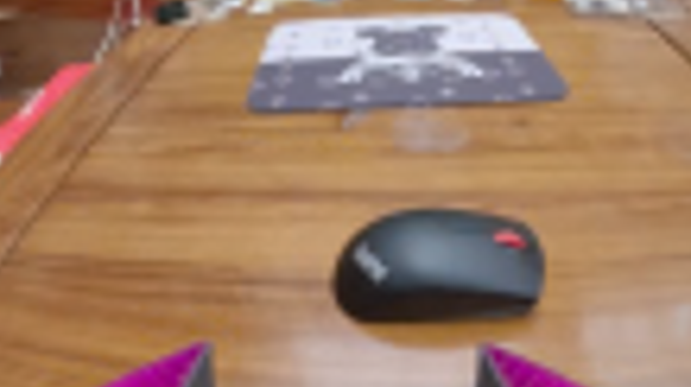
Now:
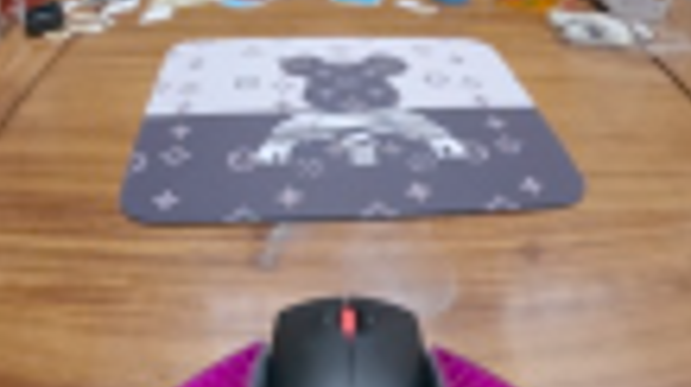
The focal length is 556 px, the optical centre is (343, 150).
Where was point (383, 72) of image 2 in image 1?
[430, 34]
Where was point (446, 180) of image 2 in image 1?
[468, 87]
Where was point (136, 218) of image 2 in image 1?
[256, 110]
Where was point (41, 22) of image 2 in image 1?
[171, 12]
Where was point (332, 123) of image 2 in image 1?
[392, 61]
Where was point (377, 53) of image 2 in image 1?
[426, 23]
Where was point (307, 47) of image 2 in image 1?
[376, 22]
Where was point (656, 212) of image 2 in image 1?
[623, 106]
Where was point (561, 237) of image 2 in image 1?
[545, 116]
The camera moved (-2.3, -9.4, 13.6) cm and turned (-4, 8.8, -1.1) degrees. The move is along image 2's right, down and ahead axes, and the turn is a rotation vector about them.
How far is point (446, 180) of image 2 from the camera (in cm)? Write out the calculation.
Same point in image 1: (468, 87)
Lens distortion: small
Corrected for the turn = (468, 87) rotated by (4, -8.8, 1.1) degrees = (383, 51)
Parallax in y = 51 - 180 = -129 px
Pixels from centre = 51 - 150 = -99 px
Depth = (focal length * move down - pixels from centre * move ahead) / parallax = (556 * (-9.4) - (-99) * 13.6) / (-129) = (-5226.4 - (-1346.4)) / (-129) = -3880 / (-129) = 30.1 cm
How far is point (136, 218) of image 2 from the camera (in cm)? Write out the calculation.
Same point in image 1: (256, 110)
Lens distortion: too large to triangulate
Estimated depth: about 26.1 cm
